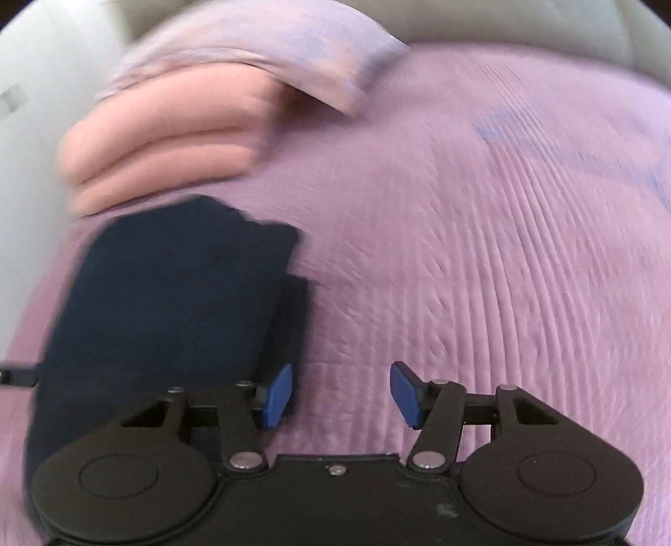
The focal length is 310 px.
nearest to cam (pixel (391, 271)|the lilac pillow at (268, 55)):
pixel (391, 271)
